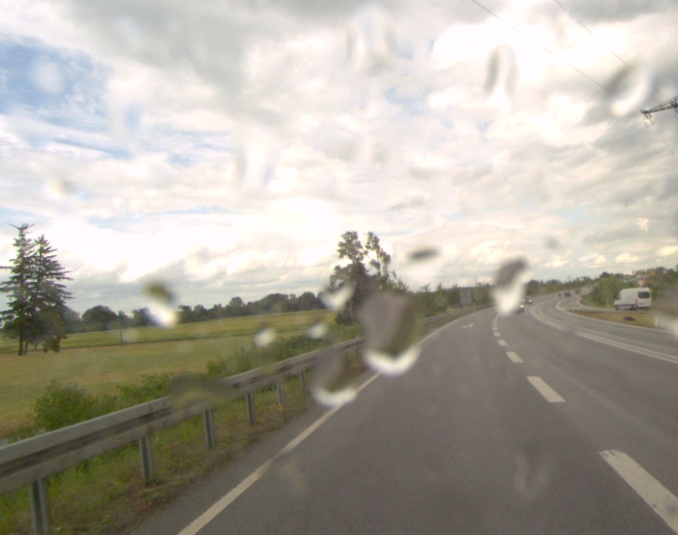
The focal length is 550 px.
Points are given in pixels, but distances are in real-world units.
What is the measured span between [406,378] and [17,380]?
39.8m

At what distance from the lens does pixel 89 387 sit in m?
32.5

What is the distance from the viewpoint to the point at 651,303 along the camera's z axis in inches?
2158

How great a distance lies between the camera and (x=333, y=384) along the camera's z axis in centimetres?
1258

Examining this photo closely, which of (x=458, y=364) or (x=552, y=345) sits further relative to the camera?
(x=552, y=345)

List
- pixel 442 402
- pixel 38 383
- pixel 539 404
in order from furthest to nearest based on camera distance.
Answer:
pixel 38 383 → pixel 442 402 → pixel 539 404

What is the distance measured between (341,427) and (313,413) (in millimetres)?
1482

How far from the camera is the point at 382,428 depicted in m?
7.46

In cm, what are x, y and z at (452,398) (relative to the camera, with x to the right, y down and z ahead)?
(210, 235, 947)

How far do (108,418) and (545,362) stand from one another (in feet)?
34.3

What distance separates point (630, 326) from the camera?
29141 millimetres

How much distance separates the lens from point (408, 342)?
80.3 feet

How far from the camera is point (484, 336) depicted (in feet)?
86.1

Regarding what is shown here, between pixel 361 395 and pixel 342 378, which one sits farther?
pixel 342 378

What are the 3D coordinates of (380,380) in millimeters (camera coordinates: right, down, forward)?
(1031, 2574, 12275)

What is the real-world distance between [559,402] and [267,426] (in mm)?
4631

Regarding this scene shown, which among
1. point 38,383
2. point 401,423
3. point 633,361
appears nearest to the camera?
point 401,423

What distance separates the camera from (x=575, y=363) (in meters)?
13.4

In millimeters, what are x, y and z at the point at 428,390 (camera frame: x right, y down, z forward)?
(1842, 2433, 10470)

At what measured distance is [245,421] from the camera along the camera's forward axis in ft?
26.6

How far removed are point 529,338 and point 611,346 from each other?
17.7 ft

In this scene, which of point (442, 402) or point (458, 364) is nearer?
point (442, 402)

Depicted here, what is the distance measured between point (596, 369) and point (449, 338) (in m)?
13.0
